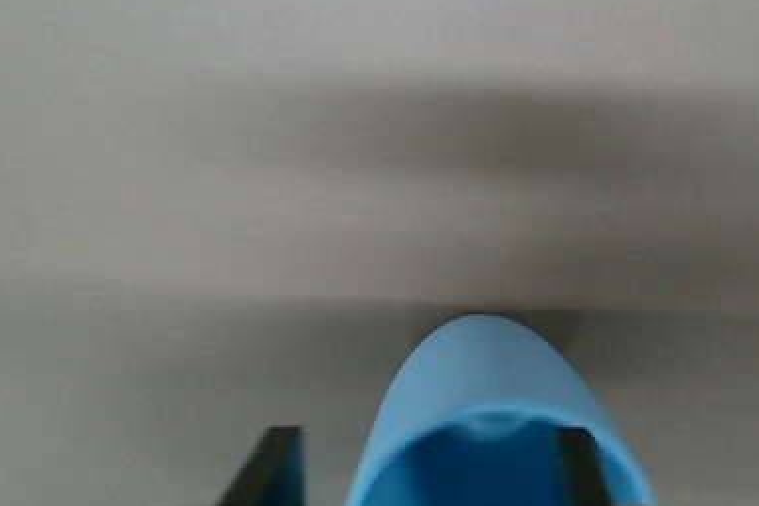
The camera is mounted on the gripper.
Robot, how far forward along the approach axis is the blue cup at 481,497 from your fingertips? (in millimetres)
89mm
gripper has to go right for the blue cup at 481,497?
Yes
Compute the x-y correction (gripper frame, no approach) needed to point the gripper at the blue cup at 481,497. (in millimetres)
Right 12mm; down 54mm
